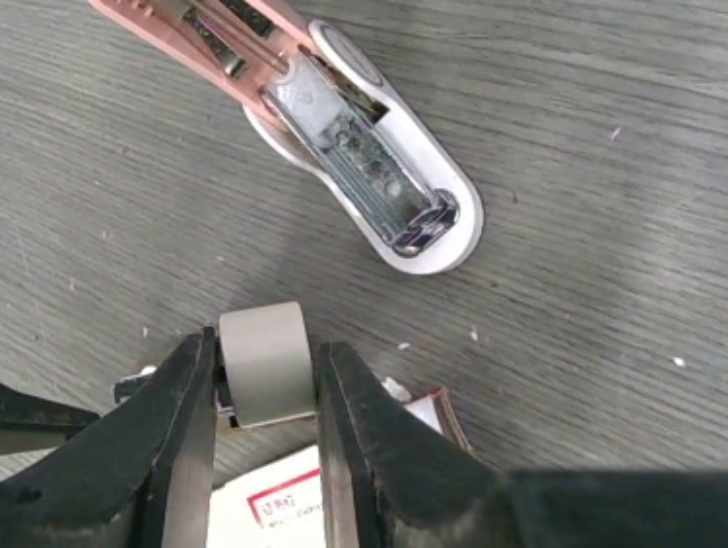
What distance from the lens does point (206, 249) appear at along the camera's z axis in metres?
0.222

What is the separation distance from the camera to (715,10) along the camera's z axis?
165mm

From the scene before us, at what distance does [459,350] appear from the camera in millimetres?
191

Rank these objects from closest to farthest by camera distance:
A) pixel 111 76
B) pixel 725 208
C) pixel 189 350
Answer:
pixel 189 350 → pixel 725 208 → pixel 111 76

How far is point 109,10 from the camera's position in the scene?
154 millimetres

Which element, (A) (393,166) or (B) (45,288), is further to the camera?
(B) (45,288)

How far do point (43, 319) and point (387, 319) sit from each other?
12.7cm

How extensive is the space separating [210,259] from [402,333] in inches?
2.48

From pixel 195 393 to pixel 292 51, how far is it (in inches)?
3.97

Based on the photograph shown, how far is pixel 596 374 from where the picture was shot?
178 mm

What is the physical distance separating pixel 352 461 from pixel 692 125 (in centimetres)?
11.8

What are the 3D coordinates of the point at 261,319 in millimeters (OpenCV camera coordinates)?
(-19, 8, 139)

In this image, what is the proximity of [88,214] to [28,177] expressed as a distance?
32 millimetres

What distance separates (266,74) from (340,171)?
0.098ft

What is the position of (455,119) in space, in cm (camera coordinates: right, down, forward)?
(2.2, -3.8, 18.9)

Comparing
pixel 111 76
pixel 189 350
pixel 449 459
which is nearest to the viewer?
pixel 449 459

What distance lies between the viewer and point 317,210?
206 mm

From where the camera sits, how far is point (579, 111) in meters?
0.177

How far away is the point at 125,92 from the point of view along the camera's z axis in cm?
23.3

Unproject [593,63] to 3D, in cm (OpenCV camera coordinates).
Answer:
(5.1, -4.7, 17.6)

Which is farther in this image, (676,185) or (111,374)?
(111,374)

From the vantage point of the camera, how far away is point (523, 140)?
0.599 ft

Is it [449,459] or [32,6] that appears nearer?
[449,459]
